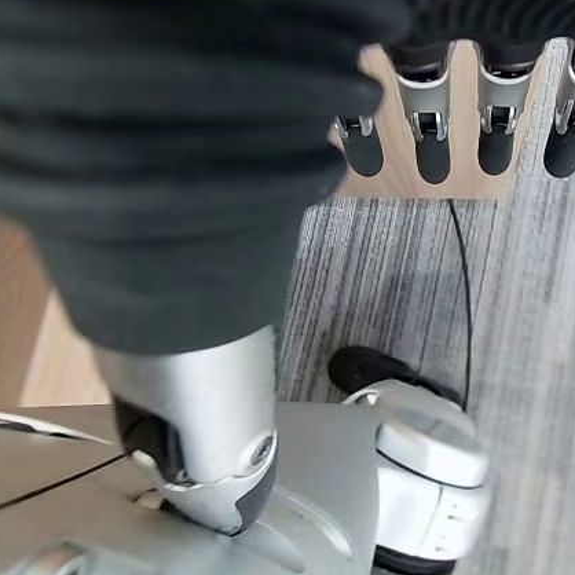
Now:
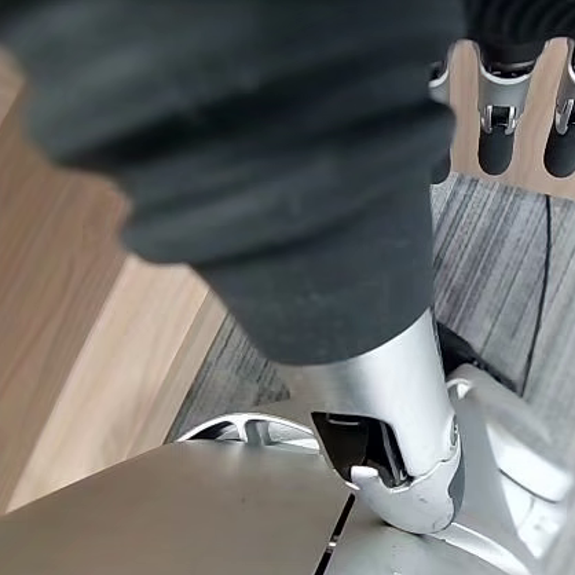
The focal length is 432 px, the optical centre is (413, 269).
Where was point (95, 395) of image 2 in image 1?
hidden
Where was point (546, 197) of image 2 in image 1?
[449, 201]
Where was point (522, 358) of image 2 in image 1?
[460, 365]
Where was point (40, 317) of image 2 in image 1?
out of view
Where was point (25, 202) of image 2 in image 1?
out of view
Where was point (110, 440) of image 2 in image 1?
hidden
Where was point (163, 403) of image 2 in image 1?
hidden
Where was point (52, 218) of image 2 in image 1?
out of view
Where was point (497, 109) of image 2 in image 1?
on the gripper
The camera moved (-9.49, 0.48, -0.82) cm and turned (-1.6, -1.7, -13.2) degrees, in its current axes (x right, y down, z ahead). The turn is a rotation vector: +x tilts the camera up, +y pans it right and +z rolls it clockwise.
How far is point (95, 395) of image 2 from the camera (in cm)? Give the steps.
Match in image 1: hidden, so can't triangulate
Estimated depth ~ 51.0 cm
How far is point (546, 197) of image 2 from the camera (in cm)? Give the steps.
Match in image 1: (449, 201)
Lens distortion: small
Corrected for the turn = (449, 201) rotated by (1.6, 1.7, 13.2) degrees = (478, 200)
Shift in x = 478 - 546 = -68 px
Pixels from centre = 478 - 413 = 65 px
Depth = (focal length * move right - pixels from centre * move ahead) / shift = (432 * (-9.49) - 65 * (-0.82)) / (-68) = (-4099.68 - (-53.3)) / (-68) = -4046.38 / (-68) = 59.5 cm
